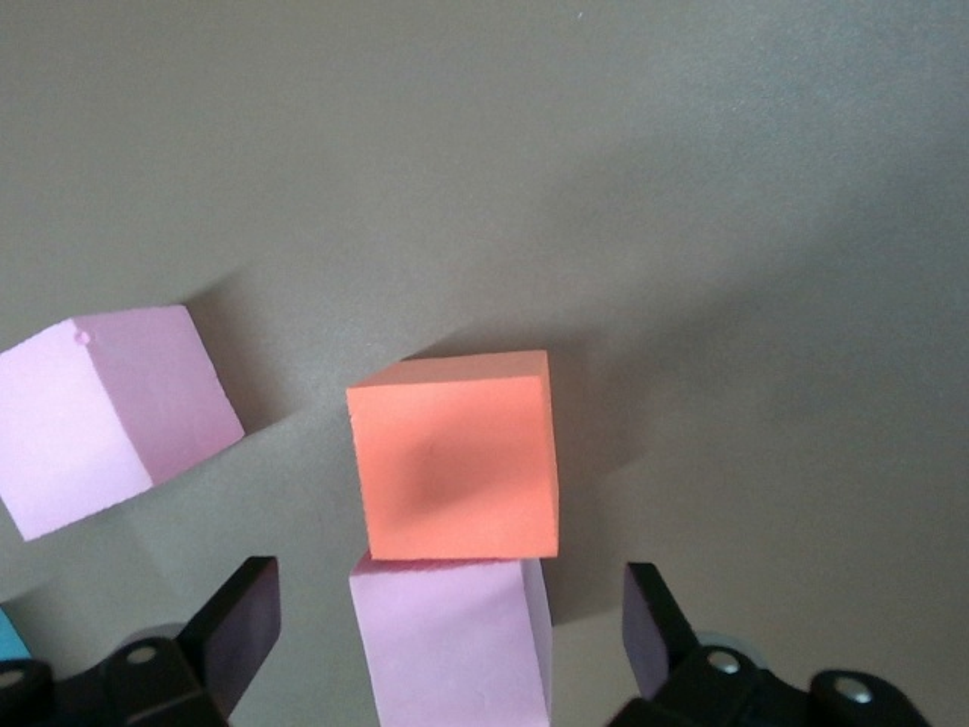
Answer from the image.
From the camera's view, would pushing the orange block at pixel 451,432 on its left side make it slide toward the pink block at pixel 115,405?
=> No.
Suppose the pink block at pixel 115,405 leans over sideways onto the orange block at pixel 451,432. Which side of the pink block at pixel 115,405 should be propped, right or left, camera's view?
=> Right.
